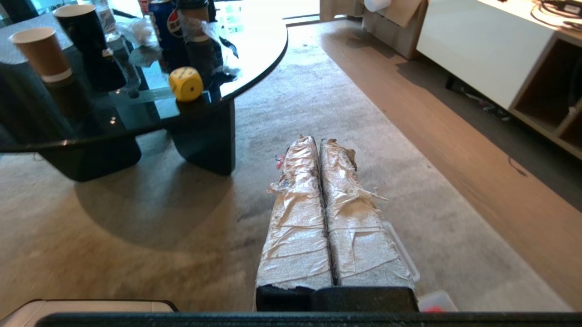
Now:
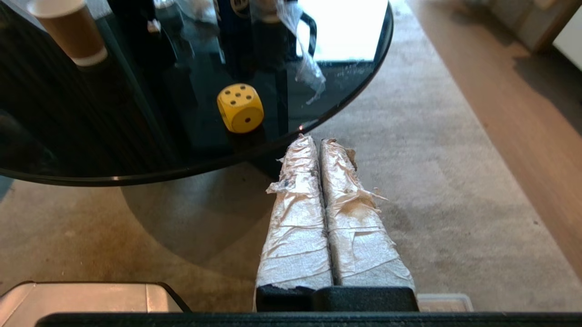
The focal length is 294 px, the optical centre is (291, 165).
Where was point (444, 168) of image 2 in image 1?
[358, 144]
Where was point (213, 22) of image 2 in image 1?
[155, 44]
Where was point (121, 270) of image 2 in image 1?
[93, 271]
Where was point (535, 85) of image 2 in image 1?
[414, 80]
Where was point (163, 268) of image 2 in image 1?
[134, 260]
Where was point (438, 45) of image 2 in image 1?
[340, 63]
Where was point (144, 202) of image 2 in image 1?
[108, 214]
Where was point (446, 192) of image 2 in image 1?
[362, 159]
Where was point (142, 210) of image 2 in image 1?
[107, 220]
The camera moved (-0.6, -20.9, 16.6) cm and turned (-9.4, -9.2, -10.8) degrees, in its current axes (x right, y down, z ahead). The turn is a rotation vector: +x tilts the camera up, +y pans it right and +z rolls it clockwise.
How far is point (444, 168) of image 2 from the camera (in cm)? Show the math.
Same point in image 1: (358, 144)
Lens distortion: small
Corrected for the turn = (358, 144) rotated by (9.4, 9.2, 10.8) degrees = (420, 111)
Disparity in y = 111 - 168 = -57 px
Pixels from centre = 111 - 165 = -54 px
Depth = (focal length · move down - pixels from centre · move ahead) / disparity = (294 · (-20.9) - (-54) · 16.6) / (-57) = (-6144.6 - (-896.4)) / (-57) = -5248.2 / (-57) = 92.1 cm
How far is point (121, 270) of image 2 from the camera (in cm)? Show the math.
Same point in image 1: (93, 271)
Lens distortion: small
Corrected for the turn = (93, 271) rotated by (9.4, 9.2, 10.8) degrees = (151, 183)
Disparity in y = 183 - 270 = -87 px
Pixels from centre = 183 - 165 = 18 px
Depth = (focal length · move down - pixels from centre · move ahead) / disparity = (294 · (-20.9) - 18 · 16.6) / (-87) = (-6144.6 - 298.8) / (-87) = -6443.4 / (-87) = 74.1 cm
